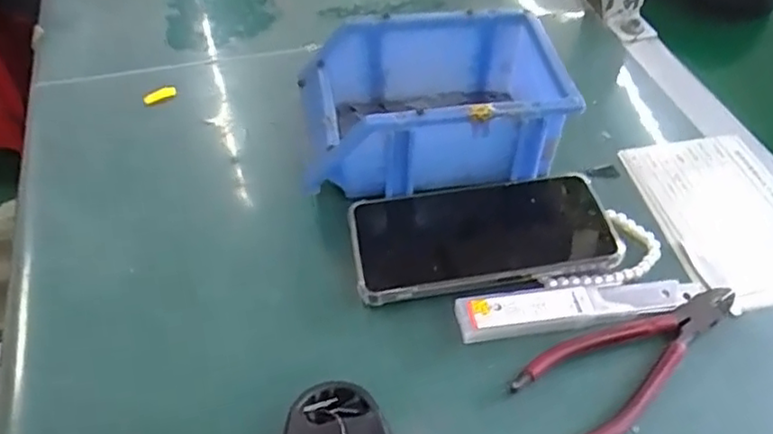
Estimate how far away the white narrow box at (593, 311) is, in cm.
38.5
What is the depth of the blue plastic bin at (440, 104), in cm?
45.6
